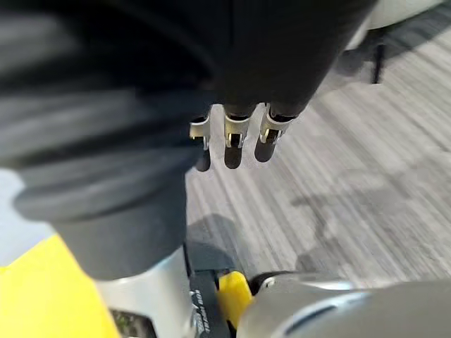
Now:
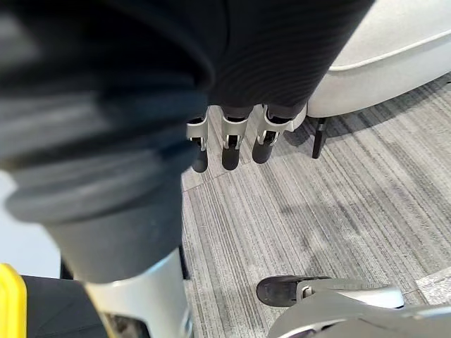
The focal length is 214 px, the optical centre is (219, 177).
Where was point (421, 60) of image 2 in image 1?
out of view
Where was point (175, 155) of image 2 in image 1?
on the gripper
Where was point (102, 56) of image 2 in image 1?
on the gripper
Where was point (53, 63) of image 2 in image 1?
on the gripper
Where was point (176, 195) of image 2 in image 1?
on the gripper
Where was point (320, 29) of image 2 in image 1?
on the gripper
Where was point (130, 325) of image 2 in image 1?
on the gripper
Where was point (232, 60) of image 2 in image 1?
on the gripper
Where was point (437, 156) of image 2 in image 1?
out of view
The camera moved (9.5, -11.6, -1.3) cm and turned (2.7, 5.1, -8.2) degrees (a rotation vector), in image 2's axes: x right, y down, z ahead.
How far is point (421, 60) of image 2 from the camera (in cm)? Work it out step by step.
In image 1: out of view, so can't triangulate
Depth ≈ 34.0 cm
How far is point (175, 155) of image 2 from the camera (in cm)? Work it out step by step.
In image 1: it moves with the camera, so can't triangulate
Depth ≈ 5.7 cm
